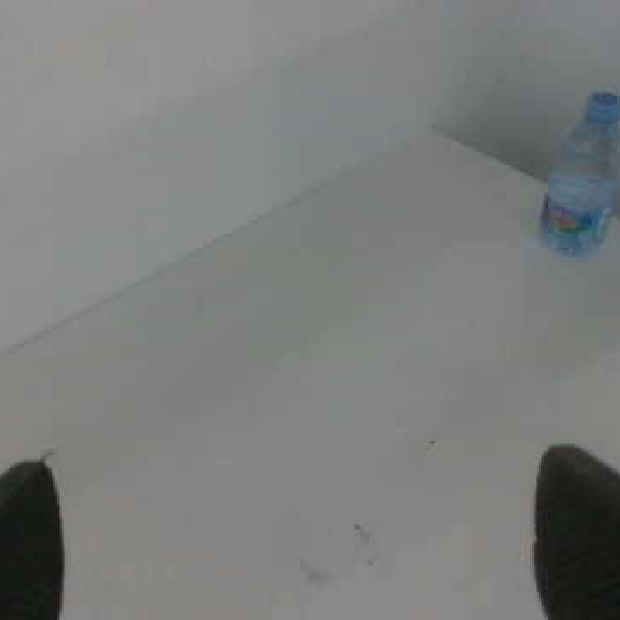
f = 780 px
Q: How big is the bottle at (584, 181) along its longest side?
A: 15.8 cm
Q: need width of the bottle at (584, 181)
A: 5.9 cm
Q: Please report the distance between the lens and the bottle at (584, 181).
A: 73.0 cm
